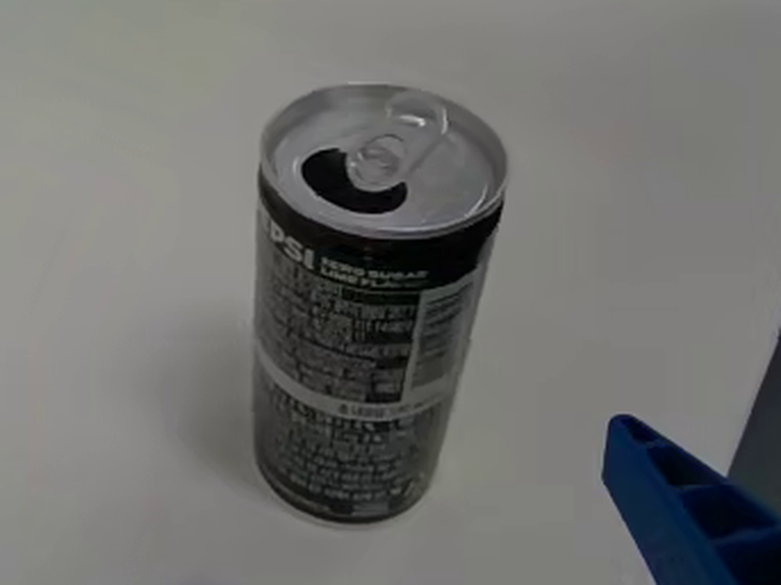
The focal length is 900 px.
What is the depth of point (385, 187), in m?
0.18
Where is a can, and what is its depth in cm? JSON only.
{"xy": [376, 303], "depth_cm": 17.8}
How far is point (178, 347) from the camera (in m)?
0.28
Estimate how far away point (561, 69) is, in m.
0.41
